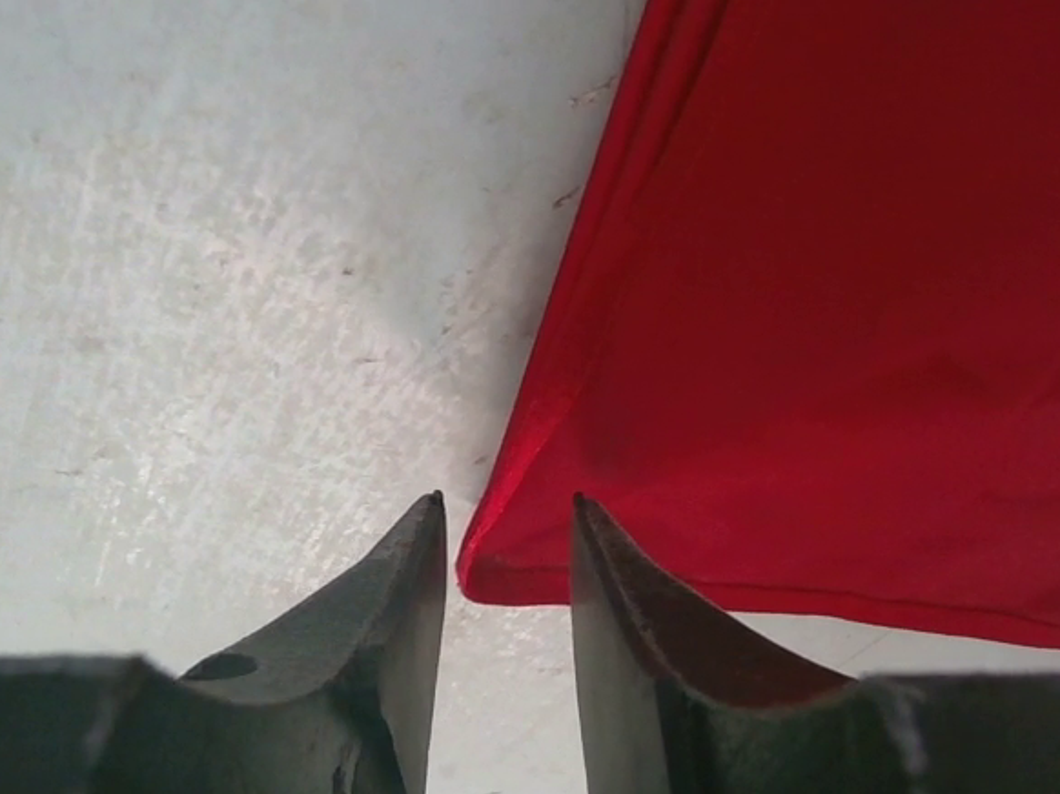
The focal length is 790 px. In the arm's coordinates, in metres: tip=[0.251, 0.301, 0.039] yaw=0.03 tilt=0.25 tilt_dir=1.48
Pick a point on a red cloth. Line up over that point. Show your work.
Red cloth: pixel (902, 386)
Spot straight below the gripper: (503, 434)
Offset right in the image ~ 0.084 m
Offset up in the image ~ 0.010 m
Image right, in the arm's axes = (cos(yaw), sin(yaw)) = (cos(0.03), sin(0.03)) = (1.000, 0.030)
Image up, in the arm's axes = (-sin(yaw), cos(yaw)) = (-0.030, 1.000)
Move = offset right * image right + offset up * image up = 0.084 * (1.000, 0.030) + 0.010 * (-0.030, 1.000) = (0.084, 0.013) m
New position = tip + move = (0.251, 0.301) + (0.084, 0.013) = (0.335, 0.314) m
Length of the move = sqrt(0.084**2 + 0.013**2) = 0.085 m
Lined up to begin with (within 0.02 m)? 0.085 >= 0.02, so no
